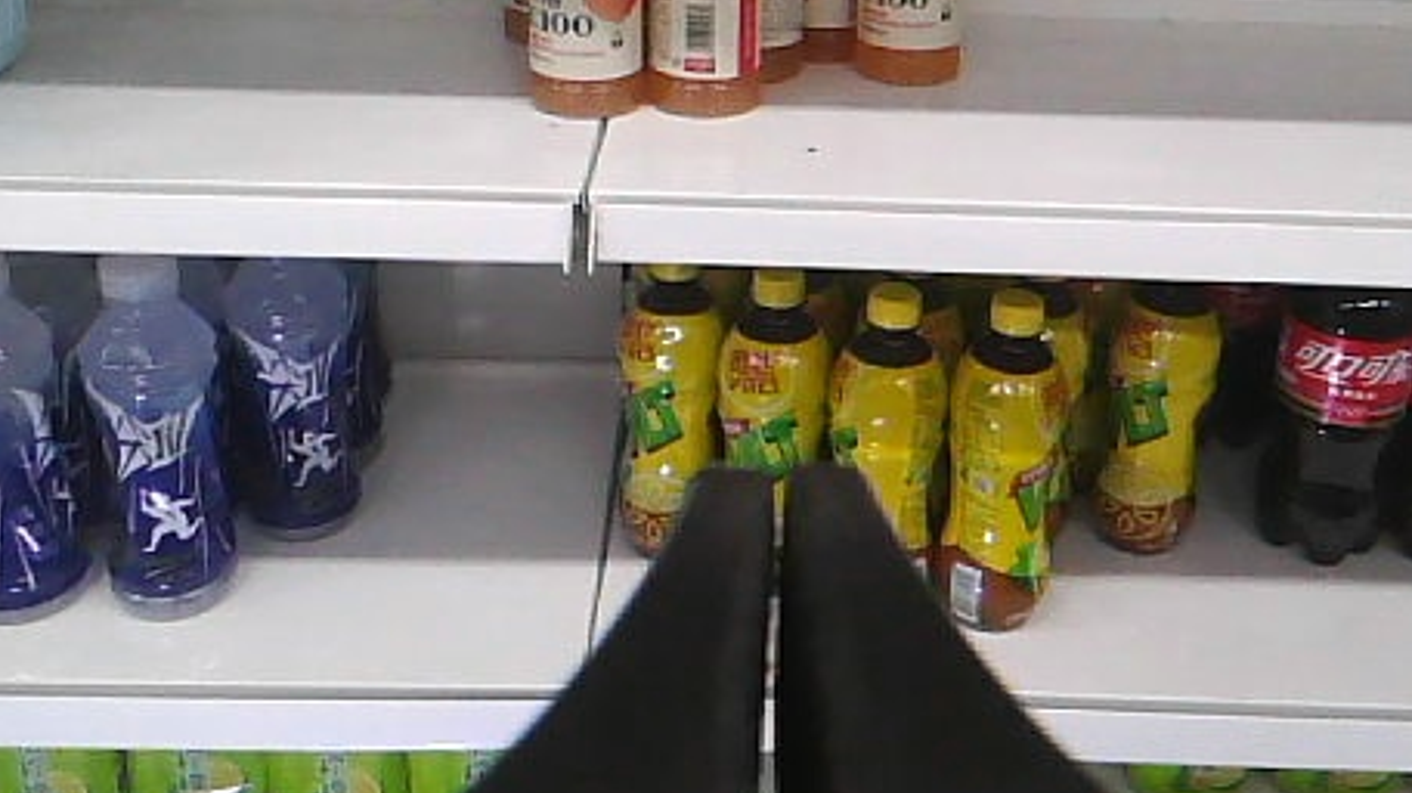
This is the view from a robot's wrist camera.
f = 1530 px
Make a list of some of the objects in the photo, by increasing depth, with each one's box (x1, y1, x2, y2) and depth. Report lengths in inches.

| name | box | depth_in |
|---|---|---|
| blue bottle | [77, 257, 235, 620] | 33.3 |
| blue bottle | [226, 257, 359, 539] | 36.5 |

